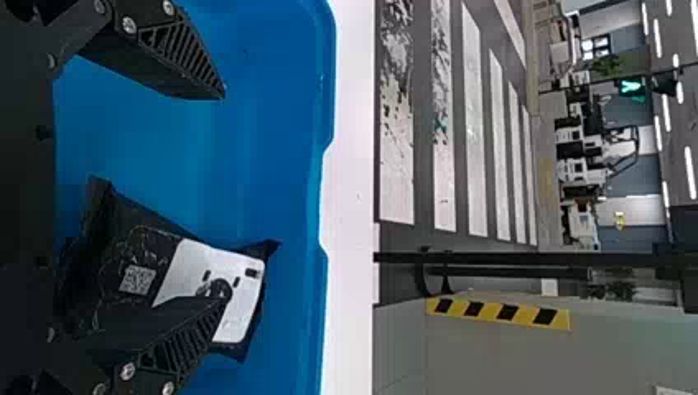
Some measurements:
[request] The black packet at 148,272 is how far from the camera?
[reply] Around 0.19 m.
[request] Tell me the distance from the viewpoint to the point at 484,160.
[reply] Close to 3.53 m.
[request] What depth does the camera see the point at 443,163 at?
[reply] Roughly 2.66 m from the viewpoint.
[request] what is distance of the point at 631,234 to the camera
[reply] Its depth is about 6.20 m.
